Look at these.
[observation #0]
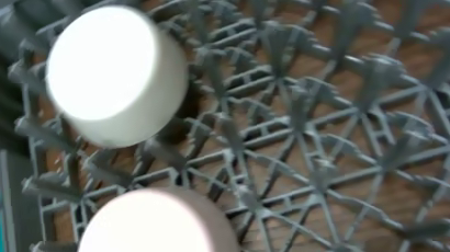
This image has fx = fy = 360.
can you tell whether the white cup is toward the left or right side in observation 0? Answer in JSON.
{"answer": "left"}

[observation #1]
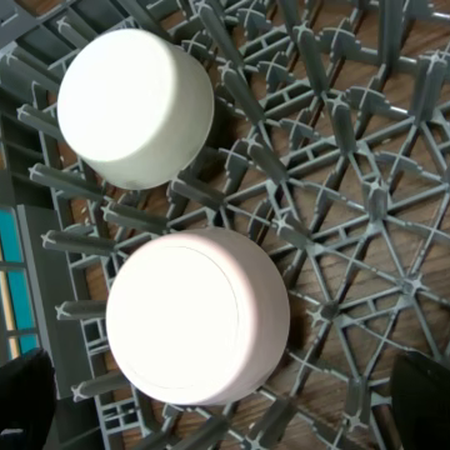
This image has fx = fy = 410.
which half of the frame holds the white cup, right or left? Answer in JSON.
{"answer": "left"}

